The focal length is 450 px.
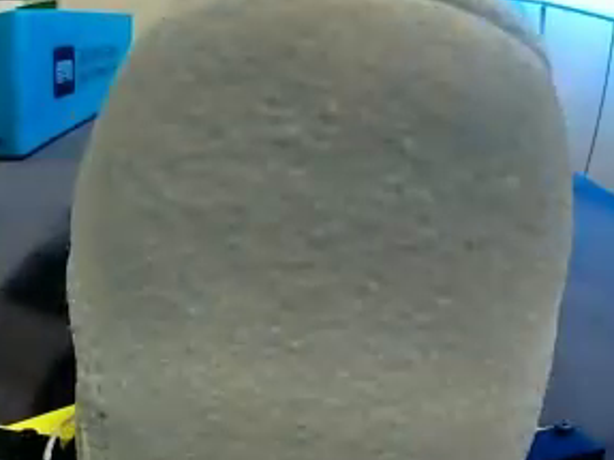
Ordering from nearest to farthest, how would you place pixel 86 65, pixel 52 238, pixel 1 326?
pixel 1 326 → pixel 52 238 → pixel 86 65

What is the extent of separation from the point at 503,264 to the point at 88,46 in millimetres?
565

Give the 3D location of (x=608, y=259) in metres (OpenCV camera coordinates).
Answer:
(0.227, 0.022, 0.284)

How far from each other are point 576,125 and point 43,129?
2496 mm

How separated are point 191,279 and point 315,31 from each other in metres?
0.028

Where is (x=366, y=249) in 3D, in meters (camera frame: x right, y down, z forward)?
(0.006, 0.002, 0.045)

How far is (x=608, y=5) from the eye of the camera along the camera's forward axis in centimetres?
139.9

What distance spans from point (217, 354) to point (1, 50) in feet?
1.339

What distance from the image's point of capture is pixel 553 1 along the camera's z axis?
5.070ft

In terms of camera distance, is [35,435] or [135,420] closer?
[135,420]

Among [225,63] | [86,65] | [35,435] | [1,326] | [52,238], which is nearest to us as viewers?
[225,63]

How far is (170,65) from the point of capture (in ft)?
0.139

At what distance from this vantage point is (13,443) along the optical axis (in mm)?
64

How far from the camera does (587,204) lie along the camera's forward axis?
1.324ft

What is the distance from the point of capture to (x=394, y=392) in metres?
0.046

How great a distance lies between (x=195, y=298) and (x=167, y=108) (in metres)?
0.020

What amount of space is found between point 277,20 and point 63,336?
0.168 metres

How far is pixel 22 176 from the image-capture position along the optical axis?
32.0cm

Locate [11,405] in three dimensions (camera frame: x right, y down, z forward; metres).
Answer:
(-0.101, 0.061, 0.124)

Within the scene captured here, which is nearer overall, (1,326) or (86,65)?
(1,326)

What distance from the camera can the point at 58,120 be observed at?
0.426m

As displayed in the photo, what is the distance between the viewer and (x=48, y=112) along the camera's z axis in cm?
39.9

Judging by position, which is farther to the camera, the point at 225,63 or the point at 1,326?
the point at 1,326
